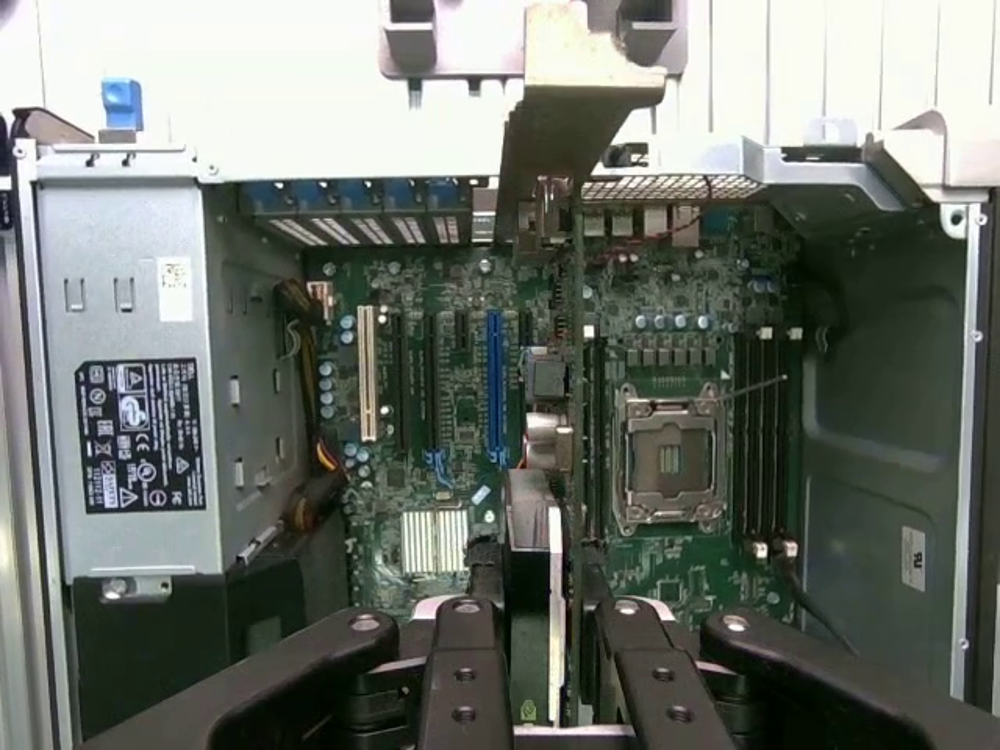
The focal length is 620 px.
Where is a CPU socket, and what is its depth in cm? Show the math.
Pixel: (667, 446)
Edge pixels: (668, 399), (670, 523)
Size in the image = √((670 − 668)² + (523 − 399)²) = 124 px
Physical size ≈ 8.3 cm
Depth = focal length × physical size / size in the image = 620 × 8.3 / 124 = 41.5 cm
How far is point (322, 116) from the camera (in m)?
0.407
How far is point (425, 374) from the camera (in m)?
0.400
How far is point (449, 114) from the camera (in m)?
0.411
